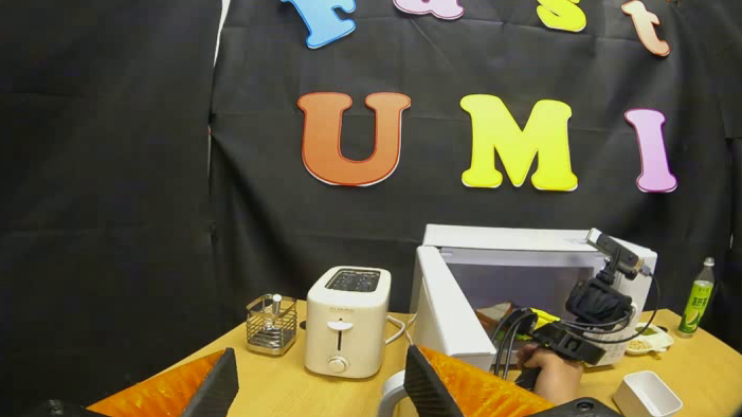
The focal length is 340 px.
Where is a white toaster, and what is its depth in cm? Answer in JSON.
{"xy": [350, 291], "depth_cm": 51.8}
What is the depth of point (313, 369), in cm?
49.7
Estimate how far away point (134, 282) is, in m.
0.767
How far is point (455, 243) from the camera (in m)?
0.498
